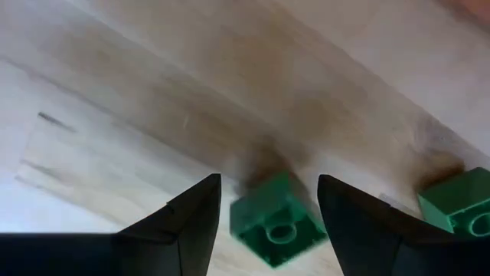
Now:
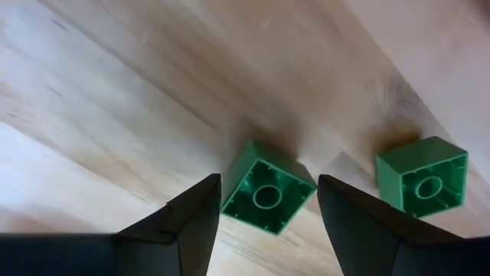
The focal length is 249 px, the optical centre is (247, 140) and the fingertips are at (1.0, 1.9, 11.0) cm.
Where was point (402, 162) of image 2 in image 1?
[447, 202]
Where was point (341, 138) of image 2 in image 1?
[378, 180]
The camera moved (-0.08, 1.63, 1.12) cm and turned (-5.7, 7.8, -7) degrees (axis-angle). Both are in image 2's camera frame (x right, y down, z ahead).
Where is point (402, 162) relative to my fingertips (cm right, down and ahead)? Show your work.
Match in image 1: (447, 202)
Lens distortion: small
With the camera's turn undone = (447, 202) rotated by (5.7, -7.8, 7) degrees = (387, 191)
Shift in y = 191 - 162 = 29 px
Pixels from centre = 191 - 140 = 51 px
Depth = (focal length × move down - pixels from centre × move ahead) / shift = (249 × 1.63 - 51 × 1.12) / 29 = (405.87 - 57.12) / 29 = 348.75 / 29 = 12.0 cm
Right of the camera = (x - centre x) × depth / focal length = (402 - 247) × 12.0 / 249 = 7.5 cm
Down from the camera = (y - centre y) × depth / focal length = (162 - 140) × 12.0 / 249 = 1.1 cm
Offset = (right, down, depth) - fingertips = (7.5, 1.1, 12.0) - (1.0, 1.9, 11.0) = (6.5, -0.8, 1.0) cm
Would closing now pinch that exact spot? no
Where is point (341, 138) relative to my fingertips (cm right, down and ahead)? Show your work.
Match in image 1: (378, 180)
Lens distortion: small
With the camera's turn undone = (378, 180) rotated by (5.7, -7.8, 7) degrees = (332, 166)
Shift in y = 166 - 138 = 28 px
Pixels from centre = 166 - 140 = 26 px
Depth = (focal length × move down - pixels from centre × move ahead) / shift = (249 × 1.63 - 26 × 1.12) / 28 = (405.87 - 29.12) / 28 = 376.75 / 28 = 13.5 cm
Right of the camera = (x - centre x) × depth / focal length = (341 - 247) × 13.5 / 249 = 5.1 cm
Down from the camera = (y - centre y) × depth / focal length = (138 - 140) × 13.5 / 249 = -0.1 cm
Offset = (right, down, depth) - fingertips = (5.1, -0.1, 13.5) - (1.0, 1.9, 11.0) = (4.1, -2.0, 2.5) cm
Would closing now pinch that exact spot? no
